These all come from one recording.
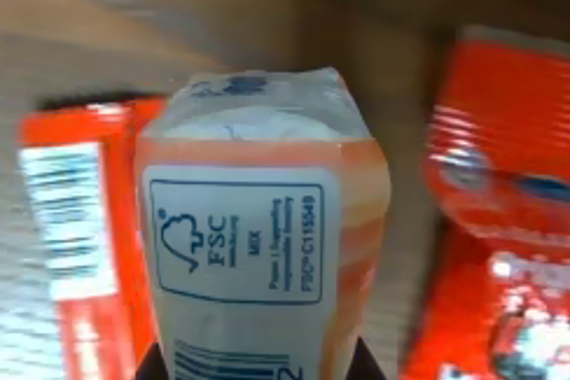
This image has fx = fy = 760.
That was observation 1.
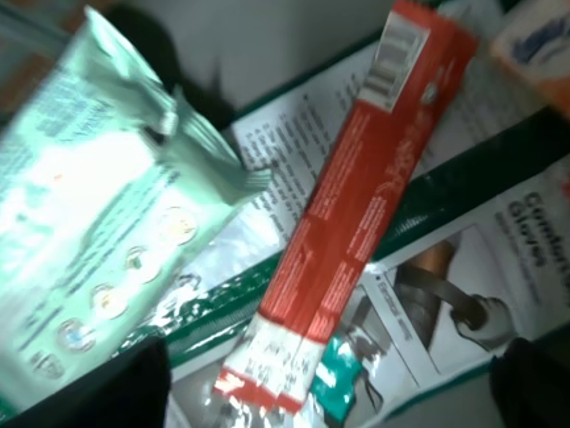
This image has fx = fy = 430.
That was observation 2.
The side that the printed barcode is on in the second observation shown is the right.
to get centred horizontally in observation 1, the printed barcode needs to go right.
